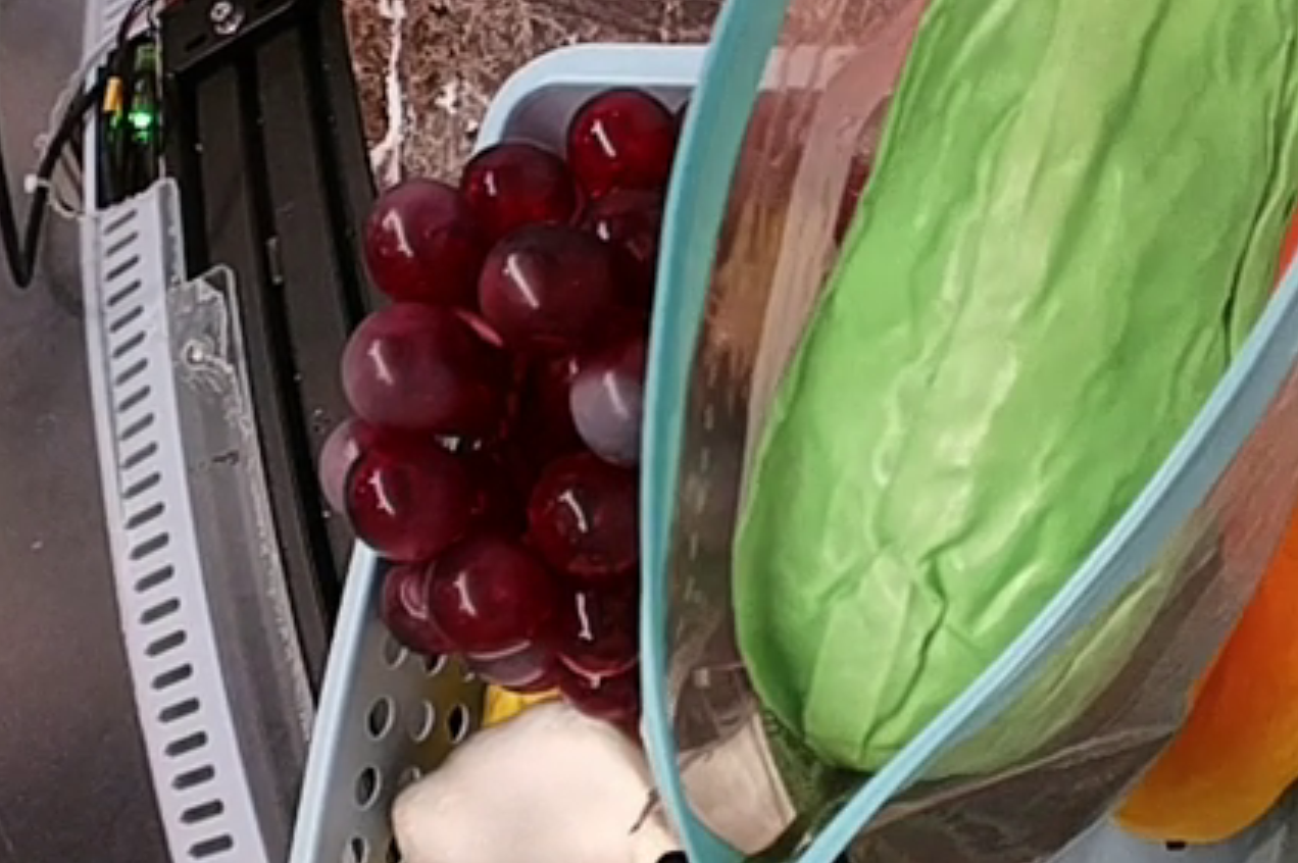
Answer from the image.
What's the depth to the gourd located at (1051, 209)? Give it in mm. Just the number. 79
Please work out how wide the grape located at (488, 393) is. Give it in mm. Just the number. 19
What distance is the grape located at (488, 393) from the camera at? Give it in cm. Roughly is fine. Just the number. 16
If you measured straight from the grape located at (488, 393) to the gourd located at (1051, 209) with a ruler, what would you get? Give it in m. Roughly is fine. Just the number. 0.10
